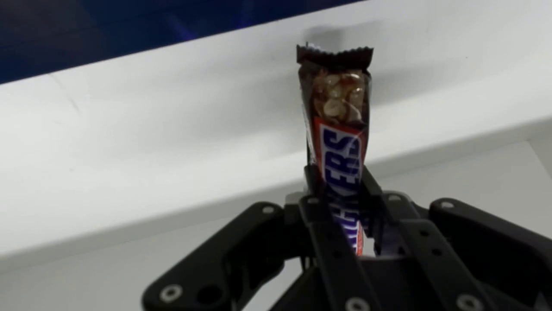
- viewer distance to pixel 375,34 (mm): 167
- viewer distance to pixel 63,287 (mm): 412
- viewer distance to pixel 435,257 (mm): 86
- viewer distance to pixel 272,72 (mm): 175
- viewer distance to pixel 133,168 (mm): 239
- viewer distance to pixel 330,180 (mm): 148
